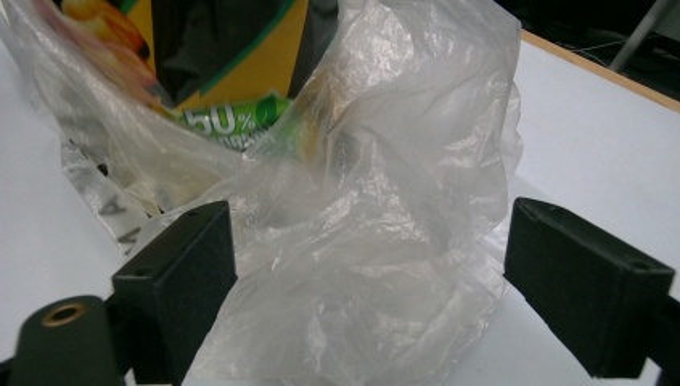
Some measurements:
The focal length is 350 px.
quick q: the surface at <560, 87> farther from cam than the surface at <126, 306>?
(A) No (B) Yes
B
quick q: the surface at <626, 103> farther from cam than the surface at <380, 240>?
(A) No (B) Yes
B
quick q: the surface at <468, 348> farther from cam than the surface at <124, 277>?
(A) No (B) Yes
B
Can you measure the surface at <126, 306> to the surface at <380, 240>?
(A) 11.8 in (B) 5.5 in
B
